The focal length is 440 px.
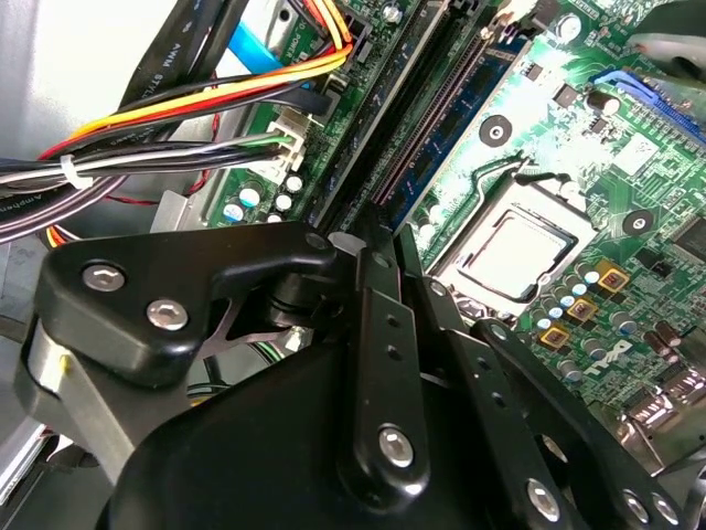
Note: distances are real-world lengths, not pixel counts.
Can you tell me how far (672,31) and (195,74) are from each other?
118mm

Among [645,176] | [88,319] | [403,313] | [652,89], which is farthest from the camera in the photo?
[645,176]

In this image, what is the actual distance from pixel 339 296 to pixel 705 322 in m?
0.194

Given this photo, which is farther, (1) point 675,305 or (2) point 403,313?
(1) point 675,305

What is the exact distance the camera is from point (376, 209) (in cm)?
16.7

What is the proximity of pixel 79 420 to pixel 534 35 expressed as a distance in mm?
149

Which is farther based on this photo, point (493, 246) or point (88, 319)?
point (493, 246)

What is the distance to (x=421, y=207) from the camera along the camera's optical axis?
0.175 meters

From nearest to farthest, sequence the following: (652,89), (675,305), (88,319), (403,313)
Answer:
(88,319) → (403,313) → (652,89) → (675,305)

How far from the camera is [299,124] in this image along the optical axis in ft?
0.480

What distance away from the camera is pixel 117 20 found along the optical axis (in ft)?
0.524

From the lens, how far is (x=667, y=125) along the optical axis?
15.8cm

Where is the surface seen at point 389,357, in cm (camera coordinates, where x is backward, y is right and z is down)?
(-8.6, 0.8, 1.9)

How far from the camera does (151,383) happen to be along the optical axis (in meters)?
0.071

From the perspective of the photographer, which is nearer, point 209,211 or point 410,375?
point 410,375

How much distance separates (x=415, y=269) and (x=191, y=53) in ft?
0.291

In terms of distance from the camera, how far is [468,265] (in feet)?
0.606

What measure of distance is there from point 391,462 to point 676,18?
0.125 metres

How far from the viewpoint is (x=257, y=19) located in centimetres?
14.6

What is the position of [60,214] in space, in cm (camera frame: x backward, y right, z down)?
(-12.3, -8.3, -1.3)

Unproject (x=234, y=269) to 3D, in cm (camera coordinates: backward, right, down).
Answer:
(-9.2, -2.5, 0.2)

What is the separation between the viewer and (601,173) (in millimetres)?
168
